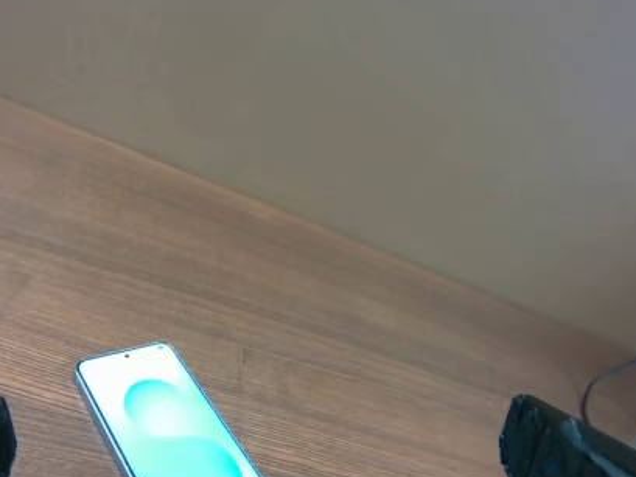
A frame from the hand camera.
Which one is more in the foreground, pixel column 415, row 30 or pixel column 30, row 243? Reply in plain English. Looks like pixel column 30, row 243.
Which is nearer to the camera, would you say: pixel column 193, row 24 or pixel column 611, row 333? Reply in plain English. Pixel column 193, row 24 is closer.
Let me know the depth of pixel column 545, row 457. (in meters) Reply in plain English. Roughly 0.086 m.
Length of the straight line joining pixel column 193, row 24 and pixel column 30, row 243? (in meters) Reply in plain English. I'd say 0.296 m.
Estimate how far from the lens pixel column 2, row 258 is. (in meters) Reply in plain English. It's 0.332 m away.
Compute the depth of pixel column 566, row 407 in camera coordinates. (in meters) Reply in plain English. 0.572 m, roughly.
